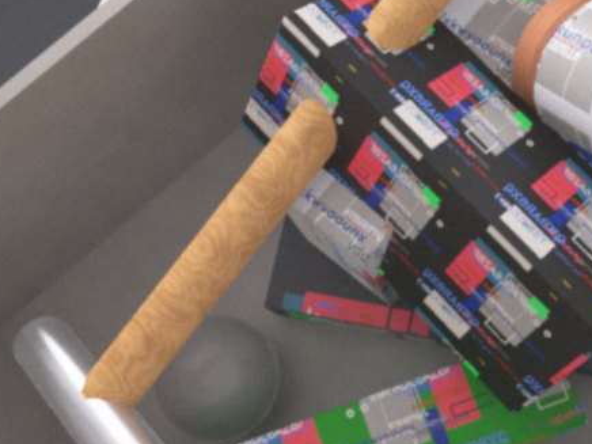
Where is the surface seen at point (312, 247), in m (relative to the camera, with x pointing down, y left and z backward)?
(0.014, -0.009, -0.509)

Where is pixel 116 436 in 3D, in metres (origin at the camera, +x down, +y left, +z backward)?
(0.087, 0.073, -0.385)

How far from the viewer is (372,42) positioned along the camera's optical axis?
1.292 feet

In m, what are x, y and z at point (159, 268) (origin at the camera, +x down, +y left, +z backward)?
(0.027, 0.080, -0.554)

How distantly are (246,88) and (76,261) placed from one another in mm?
146

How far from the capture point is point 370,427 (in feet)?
1.41

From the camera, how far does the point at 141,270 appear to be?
21.88 inches

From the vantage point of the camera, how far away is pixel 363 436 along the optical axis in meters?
0.43

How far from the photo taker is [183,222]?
0.56 m

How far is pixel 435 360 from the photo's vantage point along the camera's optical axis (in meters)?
0.51

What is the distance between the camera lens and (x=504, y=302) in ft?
1.23

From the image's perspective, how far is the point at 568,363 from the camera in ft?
1.20

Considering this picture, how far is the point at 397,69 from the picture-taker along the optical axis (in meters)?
0.39
